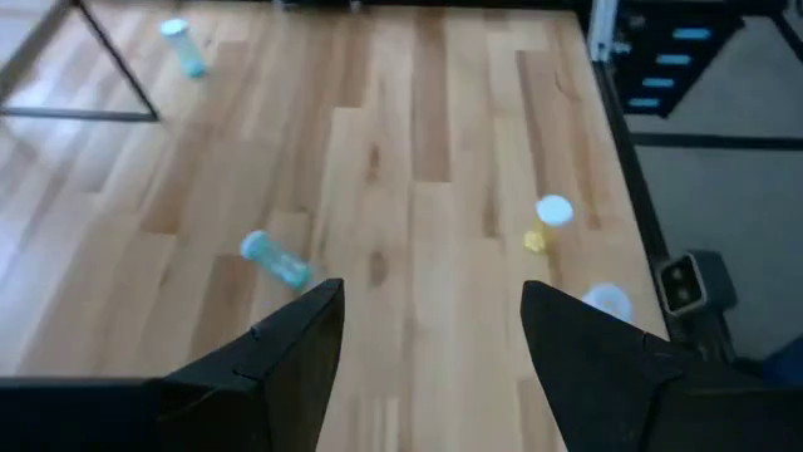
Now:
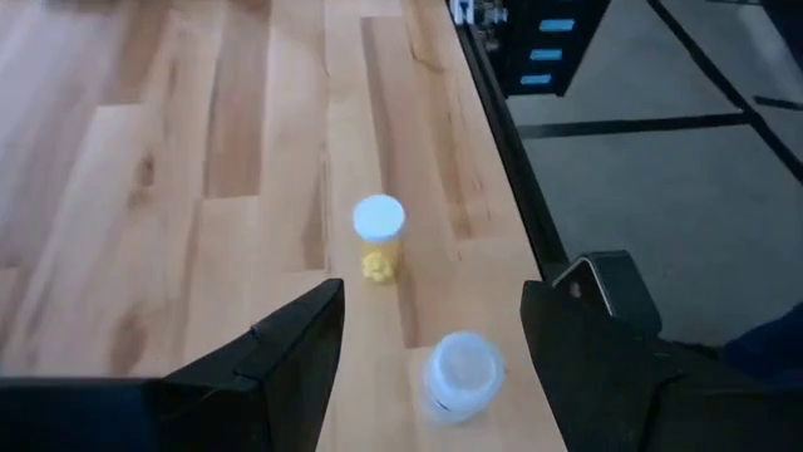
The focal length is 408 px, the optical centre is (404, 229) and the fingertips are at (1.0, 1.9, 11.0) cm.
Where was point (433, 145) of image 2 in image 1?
[572, 158]
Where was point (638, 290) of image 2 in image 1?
[722, 280]
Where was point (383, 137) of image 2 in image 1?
[535, 149]
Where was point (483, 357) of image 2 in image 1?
[621, 300]
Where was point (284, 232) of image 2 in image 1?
[469, 211]
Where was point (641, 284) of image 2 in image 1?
[726, 277]
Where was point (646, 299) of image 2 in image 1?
[728, 287]
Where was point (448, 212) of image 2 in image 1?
[583, 208]
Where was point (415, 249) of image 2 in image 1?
[559, 232]
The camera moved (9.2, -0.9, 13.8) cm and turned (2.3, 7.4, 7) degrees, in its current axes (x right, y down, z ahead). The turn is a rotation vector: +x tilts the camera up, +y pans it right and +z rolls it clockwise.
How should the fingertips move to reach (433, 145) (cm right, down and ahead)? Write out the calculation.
Match in image 1: (572, 158)
Lens distortion: small
Corrected for the turn = (572, 158) rotated by (-2.3, -7.4, -7) degrees = (504, 162)
Parallax in x = 504 - 433 = 71 px
Pixels from centre = 504 - 404 = 100 px
Depth = (focal length * move right - pixels from centre * move ahead) / parallax = (408 * 9.2 - 100 * 13.8) / 71 = (3753.6 - 1380) / 71 = 2373.6 / 71 = 33.4 cm
Right of the camera = (x - centre x) * depth / focal length = (433 - 404) * 33.4 / 408 = 2.4 cm
Down from the camera = (y - centre y) * depth / focal length = (145 - 229) * 33.4 / 408 = -6.9 cm
From the fingertips = (right, down, depth) - fingertips = (2.4, -6.9, 33.4) - (1.0, 1.9, 11.0) = (1.4, -8.8, 22.4) cm
Between the fingers? no
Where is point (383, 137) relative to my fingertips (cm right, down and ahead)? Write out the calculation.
Match in image 1: (535, 149)
Lens distortion: small
Corrected for the turn = (535, 149) rotated by (-2.3, -7.4, -7) degrees = (469, 156)
Parallax in x = 469 - 383 = 86 px
Pixels from centre = 469 - 404 = 65 px
Depth = (focal length * move right - pixels from centre * move ahead) / parallax = (408 * 9.2 - 65 * 13.8) / 86 = (3753.6 - 897) / 86 = 2856.6 / 86 = 33.2 cm
Right of the camera = (x - centre x) * depth / focal length = (383 - 404) * 33.2 / 408 = -1.7 cm
Down from the camera = (y - centre y) * depth / focal length = (137 - 229) * 33.2 / 408 = -7.5 cm
From the fingertips = (right, down, depth) - fingertips = (-1.7, -7.5, 33.2) - (1.0, 1.9, 11.0) = (-2.7, -9.4, 22.2) cm
Between the fingers? no
